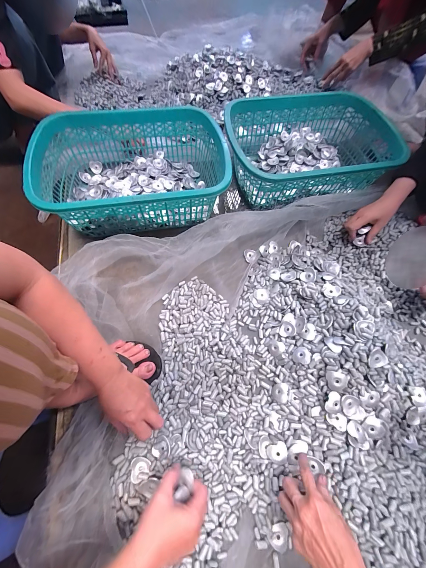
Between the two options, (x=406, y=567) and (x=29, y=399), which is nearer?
(x=29, y=399)

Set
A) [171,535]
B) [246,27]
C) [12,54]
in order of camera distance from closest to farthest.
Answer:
1. [171,535]
2. [12,54]
3. [246,27]

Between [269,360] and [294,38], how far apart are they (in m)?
1.70

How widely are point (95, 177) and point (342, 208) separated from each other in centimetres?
73.2

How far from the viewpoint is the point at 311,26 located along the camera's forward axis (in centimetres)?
113.7

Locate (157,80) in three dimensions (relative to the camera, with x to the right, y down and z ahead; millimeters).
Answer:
(-243, -886, 991)

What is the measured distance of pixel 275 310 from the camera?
539 millimetres

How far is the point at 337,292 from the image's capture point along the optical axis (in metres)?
0.50

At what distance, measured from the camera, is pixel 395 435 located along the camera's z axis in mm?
430

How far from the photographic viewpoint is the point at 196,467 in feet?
1.30

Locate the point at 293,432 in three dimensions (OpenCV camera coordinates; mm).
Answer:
(149, 276, 422)

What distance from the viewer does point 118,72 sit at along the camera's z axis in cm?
92.5

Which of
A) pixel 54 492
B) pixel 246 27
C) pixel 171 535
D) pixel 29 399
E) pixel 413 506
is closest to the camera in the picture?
pixel 29 399

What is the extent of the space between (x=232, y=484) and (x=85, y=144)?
883 mm

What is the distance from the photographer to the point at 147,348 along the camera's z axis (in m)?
0.48

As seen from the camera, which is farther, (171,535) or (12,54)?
(12,54)

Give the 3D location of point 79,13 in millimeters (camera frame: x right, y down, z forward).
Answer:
(-821, -1665, 1403)

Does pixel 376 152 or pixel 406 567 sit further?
pixel 376 152

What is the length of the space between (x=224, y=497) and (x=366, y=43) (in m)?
1.28

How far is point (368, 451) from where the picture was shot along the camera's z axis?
396 millimetres

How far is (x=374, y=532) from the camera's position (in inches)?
13.91

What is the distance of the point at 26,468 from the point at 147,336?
402 millimetres
